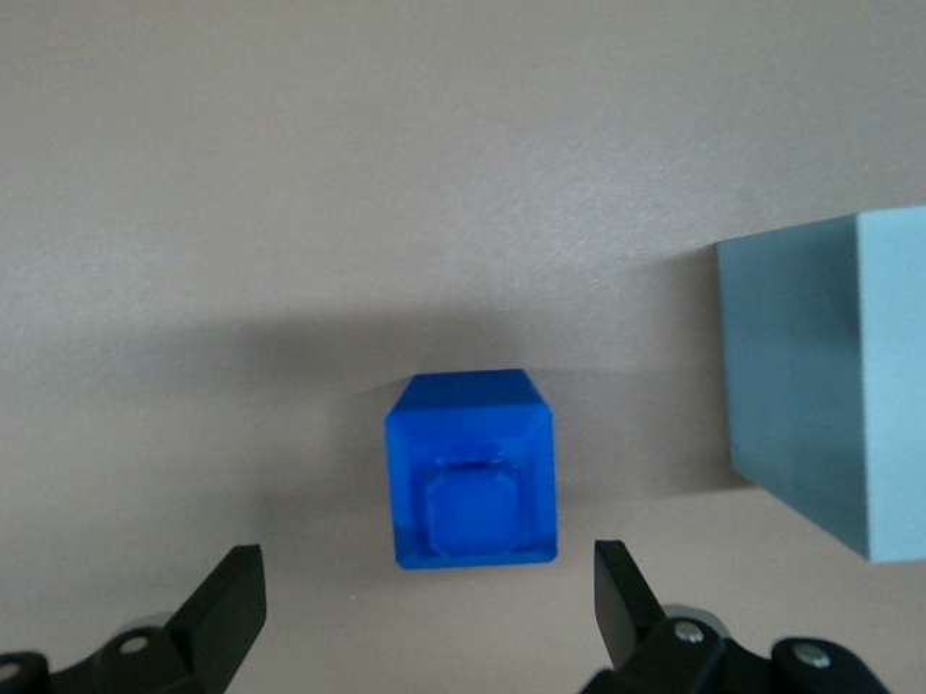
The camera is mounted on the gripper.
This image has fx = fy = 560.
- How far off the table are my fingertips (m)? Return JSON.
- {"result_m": 0.066}
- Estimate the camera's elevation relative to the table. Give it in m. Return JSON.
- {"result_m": 0.215}
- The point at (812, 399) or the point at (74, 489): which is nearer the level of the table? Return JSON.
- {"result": "point at (74, 489)"}
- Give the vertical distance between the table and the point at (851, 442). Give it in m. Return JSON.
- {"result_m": 0.075}
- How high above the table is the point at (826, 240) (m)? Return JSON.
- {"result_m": 0.069}
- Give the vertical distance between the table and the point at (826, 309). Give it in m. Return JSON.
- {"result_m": 0.067}
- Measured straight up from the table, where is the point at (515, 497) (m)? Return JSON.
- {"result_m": 0.075}
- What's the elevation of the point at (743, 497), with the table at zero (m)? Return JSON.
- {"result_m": 0.000}
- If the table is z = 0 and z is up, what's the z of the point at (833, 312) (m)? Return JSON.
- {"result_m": 0.070}
